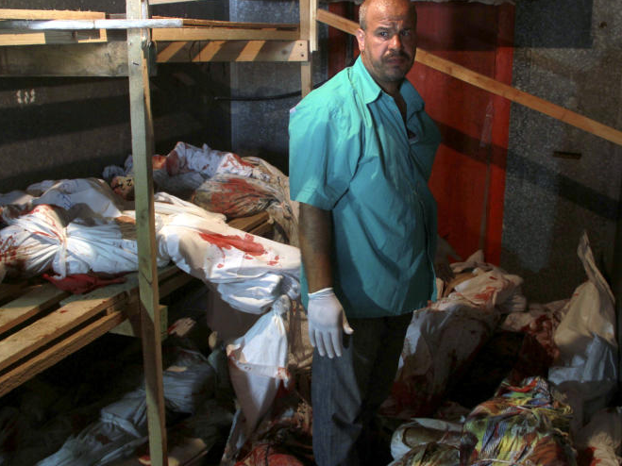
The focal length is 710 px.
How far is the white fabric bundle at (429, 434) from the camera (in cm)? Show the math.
Edge pixels: (390, 450), (462, 424)
Real size ≈ 28.6 cm
Size in the image = √((462 − 390)² + (450 − 424)²) = 77 px
Distance from the camera = focal length × real size ÷ size in the image = 710 × 28.6 ÷ 77 = 263.7 cm
